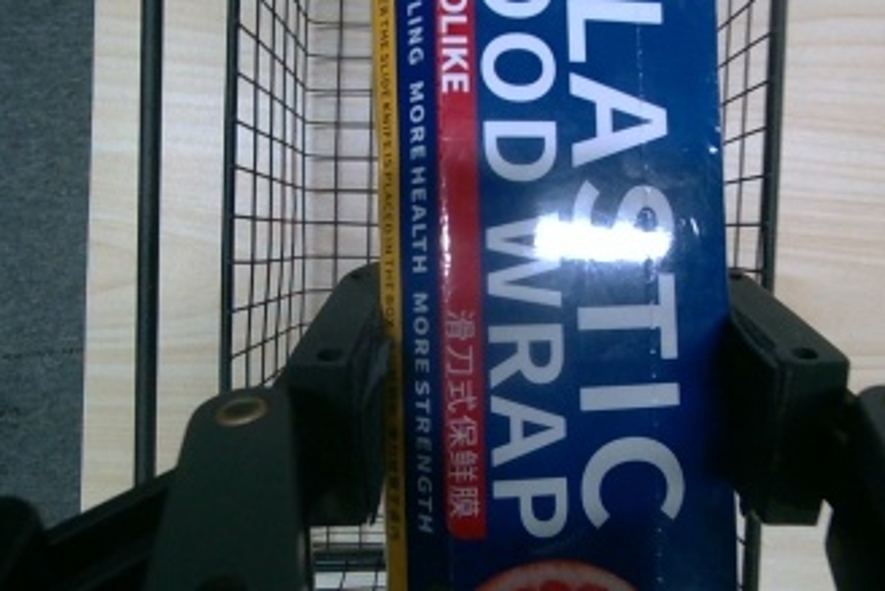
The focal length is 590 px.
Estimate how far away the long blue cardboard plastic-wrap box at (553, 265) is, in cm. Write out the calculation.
Real size ≈ 4.4 cm
Edges: (385, 270), (725, 260)
Apparent size = √((725 − 385)² + (270 − 260)²) = 340 px
Distance from the camera = focal length × real size / apparent size = 590 × 4.4 / 340 = 7.6 cm
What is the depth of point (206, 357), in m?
0.23
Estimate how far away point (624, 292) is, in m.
0.07
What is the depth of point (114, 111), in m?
0.22
